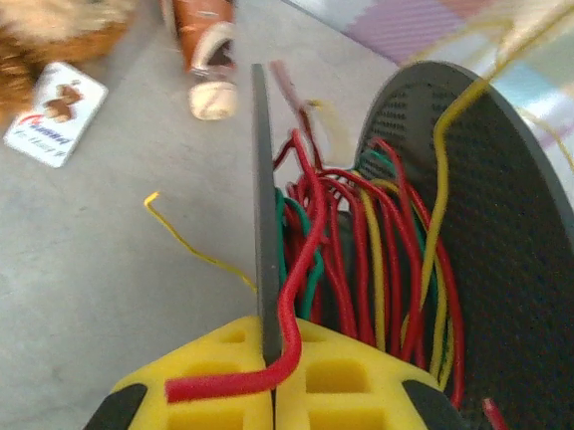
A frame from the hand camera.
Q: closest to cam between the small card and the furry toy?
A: furry toy
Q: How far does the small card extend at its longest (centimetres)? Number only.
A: 5.6
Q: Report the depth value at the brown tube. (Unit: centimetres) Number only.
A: 26.1
